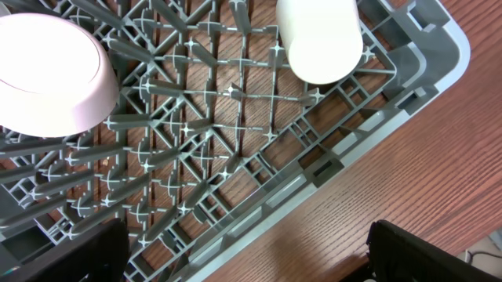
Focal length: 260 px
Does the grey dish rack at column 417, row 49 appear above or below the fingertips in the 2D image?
above
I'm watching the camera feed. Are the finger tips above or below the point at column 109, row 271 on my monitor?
above
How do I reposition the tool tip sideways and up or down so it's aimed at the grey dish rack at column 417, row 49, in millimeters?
right by 156, then up by 50
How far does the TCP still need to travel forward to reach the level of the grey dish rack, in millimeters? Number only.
178
